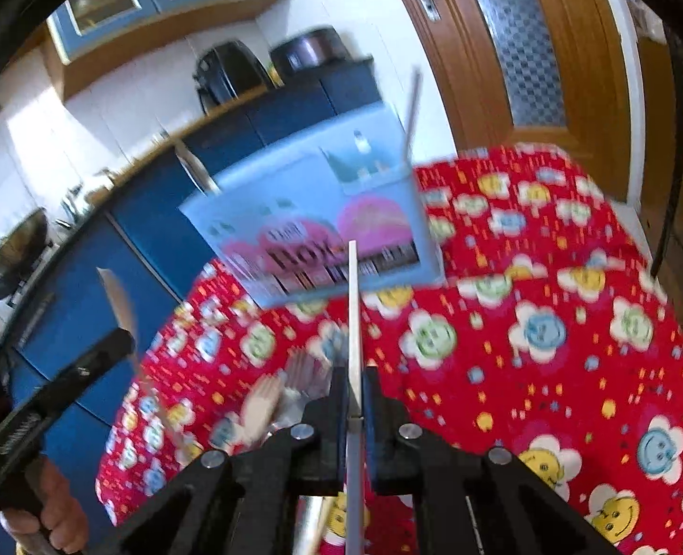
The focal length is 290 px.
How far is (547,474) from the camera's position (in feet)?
0.296

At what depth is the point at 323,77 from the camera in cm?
91.8

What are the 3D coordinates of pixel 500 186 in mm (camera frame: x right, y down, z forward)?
(183, -110, 292)

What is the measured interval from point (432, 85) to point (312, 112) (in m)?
0.603

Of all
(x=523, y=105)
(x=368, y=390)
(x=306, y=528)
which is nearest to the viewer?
(x=368, y=390)

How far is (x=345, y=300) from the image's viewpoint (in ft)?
0.803

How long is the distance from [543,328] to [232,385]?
25.2cm

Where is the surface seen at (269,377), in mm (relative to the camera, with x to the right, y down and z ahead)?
(-59, 81, 222)

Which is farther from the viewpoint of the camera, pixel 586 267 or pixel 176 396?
pixel 176 396

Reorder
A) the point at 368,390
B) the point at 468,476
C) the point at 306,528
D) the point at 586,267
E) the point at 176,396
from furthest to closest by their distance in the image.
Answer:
the point at 176,396 > the point at 586,267 > the point at 306,528 > the point at 368,390 > the point at 468,476

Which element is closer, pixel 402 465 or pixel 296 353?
pixel 402 465

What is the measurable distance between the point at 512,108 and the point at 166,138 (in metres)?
1.254

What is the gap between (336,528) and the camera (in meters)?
0.118

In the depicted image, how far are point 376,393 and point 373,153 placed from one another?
18.9cm

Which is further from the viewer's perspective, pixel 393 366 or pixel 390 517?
pixel 393 366

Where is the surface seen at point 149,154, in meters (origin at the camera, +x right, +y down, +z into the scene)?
(-0.436, -0.290, 0.516)

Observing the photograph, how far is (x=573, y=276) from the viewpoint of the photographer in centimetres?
15.8

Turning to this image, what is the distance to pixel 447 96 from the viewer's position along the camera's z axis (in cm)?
104.7

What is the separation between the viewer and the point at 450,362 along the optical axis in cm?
16.7

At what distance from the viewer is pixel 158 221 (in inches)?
22.86

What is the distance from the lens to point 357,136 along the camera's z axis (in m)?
0.215

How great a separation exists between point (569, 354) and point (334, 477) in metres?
0.154

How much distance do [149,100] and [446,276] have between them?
4.332 ft
